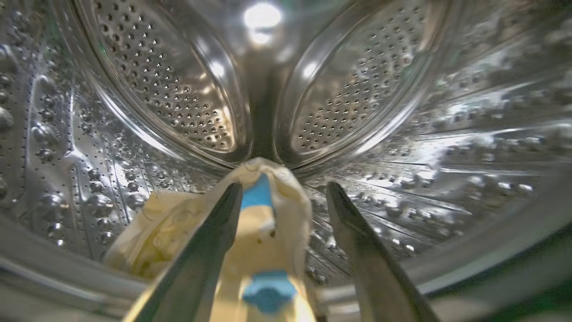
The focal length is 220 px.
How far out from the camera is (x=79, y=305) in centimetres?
12.2

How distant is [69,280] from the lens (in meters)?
0.13

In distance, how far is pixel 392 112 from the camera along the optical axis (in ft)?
0.94

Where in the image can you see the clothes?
[263,242]

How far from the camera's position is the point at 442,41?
0.24 metres

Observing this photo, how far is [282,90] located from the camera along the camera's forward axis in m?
0.31

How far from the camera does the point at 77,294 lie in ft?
0.41

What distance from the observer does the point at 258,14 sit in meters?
0.26
